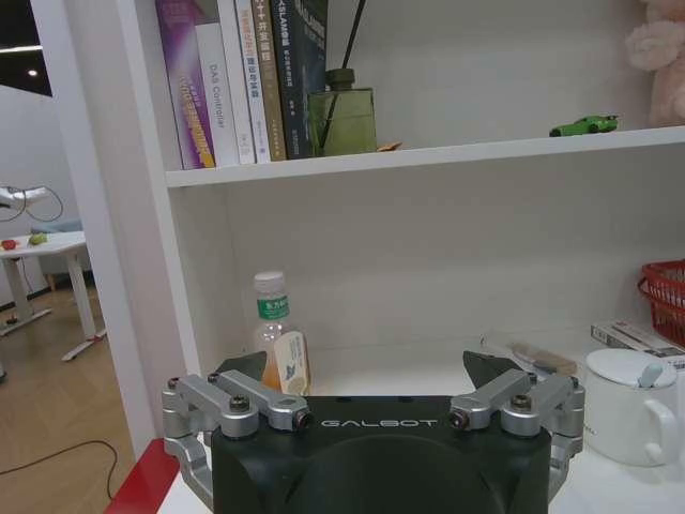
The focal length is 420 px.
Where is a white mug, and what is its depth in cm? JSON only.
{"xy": [632, 405], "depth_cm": 42.7}
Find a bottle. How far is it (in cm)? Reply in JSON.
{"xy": [275, 341], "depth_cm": 54.7}
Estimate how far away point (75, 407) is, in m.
2.15
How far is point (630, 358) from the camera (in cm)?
47.2
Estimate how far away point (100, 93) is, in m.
0.69
